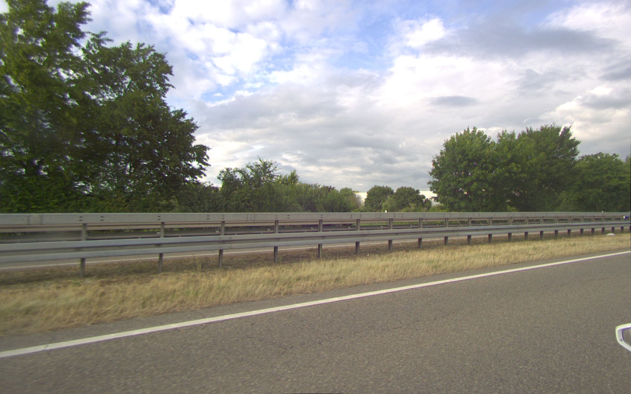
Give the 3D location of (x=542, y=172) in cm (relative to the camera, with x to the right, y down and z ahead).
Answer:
(2282, -266, 3292)

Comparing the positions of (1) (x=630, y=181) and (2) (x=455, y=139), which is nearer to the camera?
(2) (x=455, y=139)

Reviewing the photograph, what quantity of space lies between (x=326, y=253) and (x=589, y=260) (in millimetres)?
6774

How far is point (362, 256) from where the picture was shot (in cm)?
852

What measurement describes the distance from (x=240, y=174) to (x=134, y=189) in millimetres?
6256

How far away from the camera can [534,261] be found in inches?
311

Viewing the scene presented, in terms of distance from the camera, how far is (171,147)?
17040 mm

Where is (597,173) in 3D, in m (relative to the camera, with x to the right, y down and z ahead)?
(41.55, -3.63, 48.07)

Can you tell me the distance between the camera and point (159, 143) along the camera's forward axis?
17.6 meters

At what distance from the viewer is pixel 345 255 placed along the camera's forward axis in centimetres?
912

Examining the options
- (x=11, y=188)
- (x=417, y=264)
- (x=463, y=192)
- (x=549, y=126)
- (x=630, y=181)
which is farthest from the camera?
(x=630, y=181)

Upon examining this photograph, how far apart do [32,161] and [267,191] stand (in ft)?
39.5

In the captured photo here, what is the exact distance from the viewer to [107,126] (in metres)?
15.5

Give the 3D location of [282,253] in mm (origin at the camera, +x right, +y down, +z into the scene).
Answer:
(-973, 1443, 8998)

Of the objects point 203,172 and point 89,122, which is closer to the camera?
point 89,122

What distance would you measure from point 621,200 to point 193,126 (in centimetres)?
7624

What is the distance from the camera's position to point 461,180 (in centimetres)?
3212

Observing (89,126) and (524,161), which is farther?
(524,161)

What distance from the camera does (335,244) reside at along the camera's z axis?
10.6 metres

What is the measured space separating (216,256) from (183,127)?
33.9ft

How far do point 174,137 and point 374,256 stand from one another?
13.3 metres

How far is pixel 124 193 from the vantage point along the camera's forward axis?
55.7 feet

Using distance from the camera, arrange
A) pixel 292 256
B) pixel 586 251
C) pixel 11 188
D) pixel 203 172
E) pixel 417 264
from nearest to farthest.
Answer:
pixel 417 264 < pixel 292 256 < pixel 586 251 < pixel 11 188 < pixel 203 172
